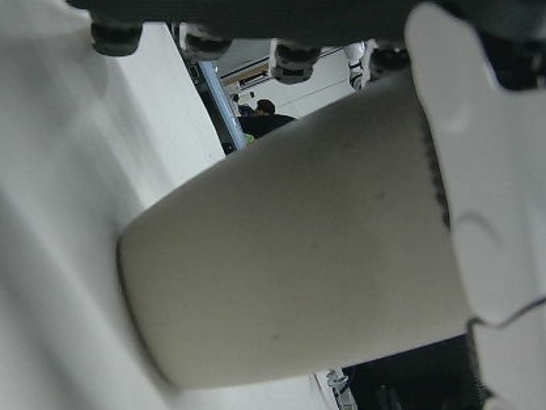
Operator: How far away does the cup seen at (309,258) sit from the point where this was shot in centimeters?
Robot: about 13.4 cm
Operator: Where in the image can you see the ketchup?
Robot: I don't see any ketchup in this image.
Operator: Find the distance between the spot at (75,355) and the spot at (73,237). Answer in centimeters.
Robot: about 3.3 cm
